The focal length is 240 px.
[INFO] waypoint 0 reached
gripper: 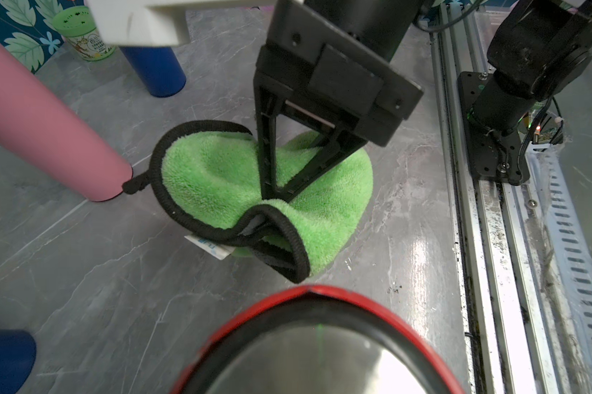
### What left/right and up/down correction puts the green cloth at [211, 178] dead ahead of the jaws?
Left: 0.067 m, then up: 0.037 m.

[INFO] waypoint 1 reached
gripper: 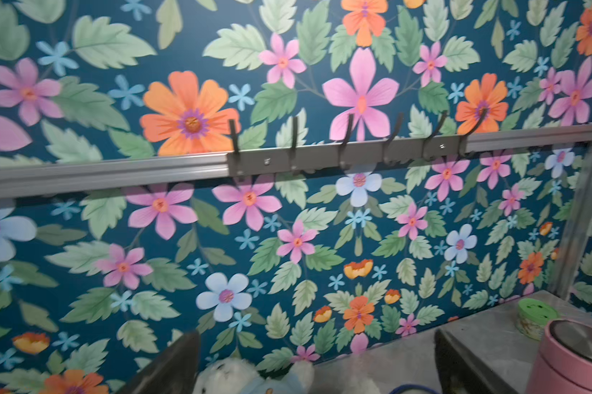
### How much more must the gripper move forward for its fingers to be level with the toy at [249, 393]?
About 0.128 m.

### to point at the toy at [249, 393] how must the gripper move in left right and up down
Left: 0.101 m, then down: 0.283 m.

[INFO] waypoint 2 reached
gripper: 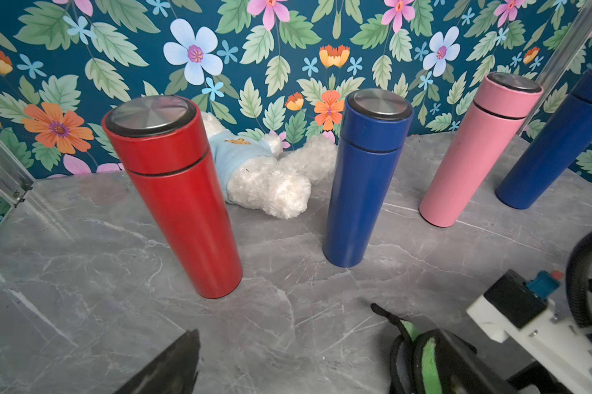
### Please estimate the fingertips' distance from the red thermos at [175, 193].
About 0.167 m.

